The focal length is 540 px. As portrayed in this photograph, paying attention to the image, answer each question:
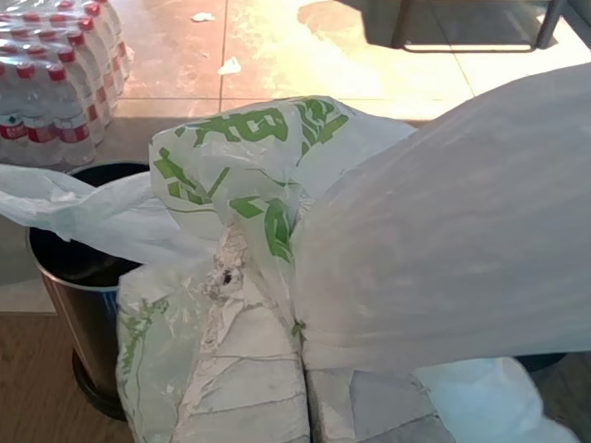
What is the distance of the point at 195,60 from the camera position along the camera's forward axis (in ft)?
4.584

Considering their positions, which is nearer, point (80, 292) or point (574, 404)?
point (80, 292)

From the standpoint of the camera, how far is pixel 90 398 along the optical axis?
0.740m

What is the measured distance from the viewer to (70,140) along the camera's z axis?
1.039 meters

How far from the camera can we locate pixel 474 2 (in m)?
1.734

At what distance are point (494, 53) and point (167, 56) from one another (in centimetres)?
88.1

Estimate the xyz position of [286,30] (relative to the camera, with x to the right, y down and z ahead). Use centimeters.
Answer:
(-3.1, -54.1, 153.6)

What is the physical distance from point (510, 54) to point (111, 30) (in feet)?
3.444

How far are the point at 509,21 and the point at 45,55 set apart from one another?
4.311ft

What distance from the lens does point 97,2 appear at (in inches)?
45.90

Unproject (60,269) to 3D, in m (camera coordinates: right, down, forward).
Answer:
(-0.276, 0.056, 0.599)

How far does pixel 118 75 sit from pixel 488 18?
43.30 inches

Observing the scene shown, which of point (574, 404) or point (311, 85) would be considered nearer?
point (574, 404)

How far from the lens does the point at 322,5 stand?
165.6cm

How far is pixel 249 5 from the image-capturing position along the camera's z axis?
1631mm

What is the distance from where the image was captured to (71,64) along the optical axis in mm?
1002

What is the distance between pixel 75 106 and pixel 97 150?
0.149m

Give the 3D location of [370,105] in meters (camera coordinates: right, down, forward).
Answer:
(0.175, -0.275, 1.309)

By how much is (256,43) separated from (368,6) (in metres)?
0.415

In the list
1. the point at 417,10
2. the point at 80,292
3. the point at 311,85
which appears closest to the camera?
the point at 80,292

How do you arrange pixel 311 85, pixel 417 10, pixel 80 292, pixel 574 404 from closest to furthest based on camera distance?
pixel 80 292 < pixel 574 404 < pixel 311 85 < pixel 417 10

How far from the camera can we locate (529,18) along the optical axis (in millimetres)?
1680

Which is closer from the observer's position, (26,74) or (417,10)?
(26,74)
